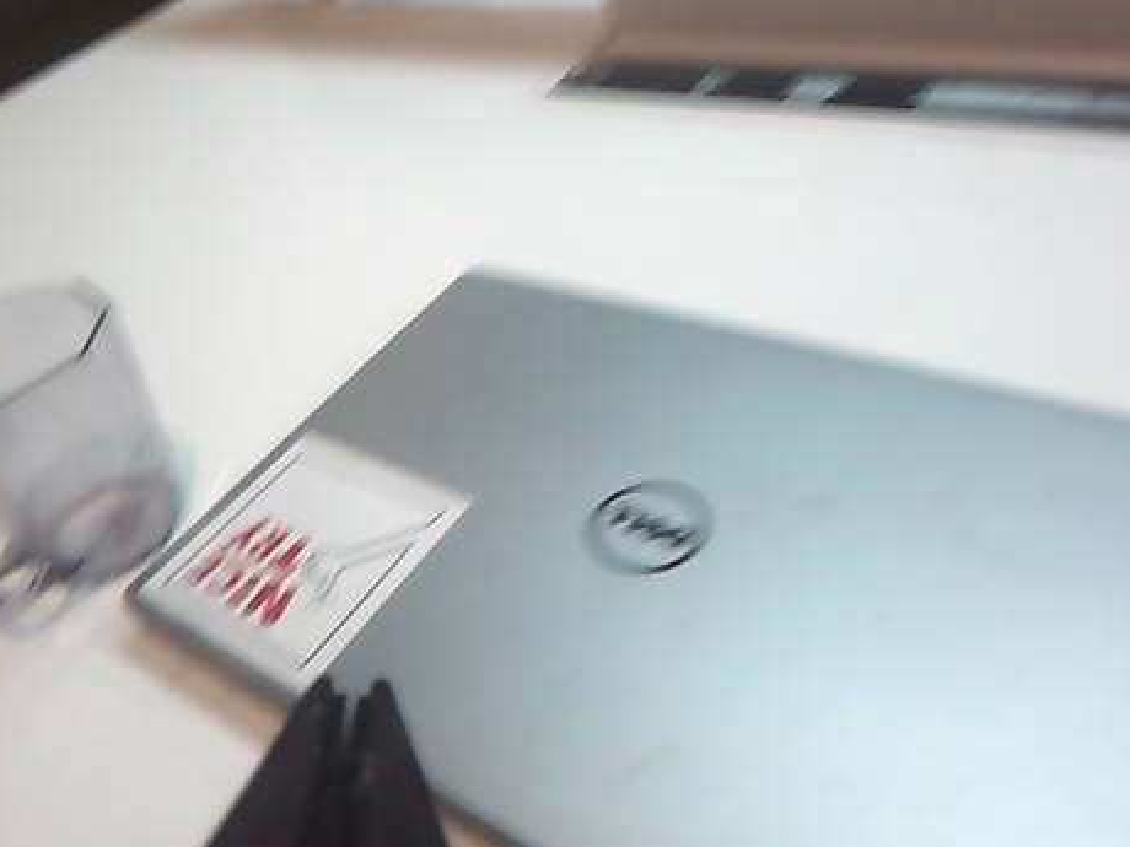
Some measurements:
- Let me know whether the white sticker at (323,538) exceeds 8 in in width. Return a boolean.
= false
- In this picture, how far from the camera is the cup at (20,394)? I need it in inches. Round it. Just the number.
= 15
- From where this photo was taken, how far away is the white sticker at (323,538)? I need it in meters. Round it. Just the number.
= 0.42
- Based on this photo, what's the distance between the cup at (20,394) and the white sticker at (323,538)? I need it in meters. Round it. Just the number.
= 0.12
